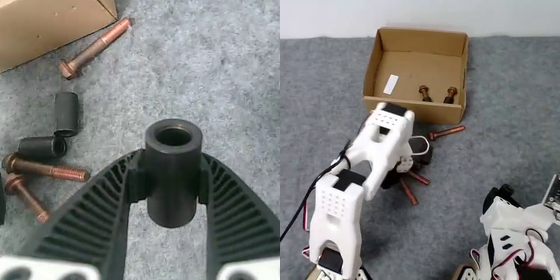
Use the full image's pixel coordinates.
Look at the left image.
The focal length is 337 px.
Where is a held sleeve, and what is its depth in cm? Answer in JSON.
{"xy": [172, 185], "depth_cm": 11.5}
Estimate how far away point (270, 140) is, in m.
0.226
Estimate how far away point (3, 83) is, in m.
0.324
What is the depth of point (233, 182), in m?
0.110
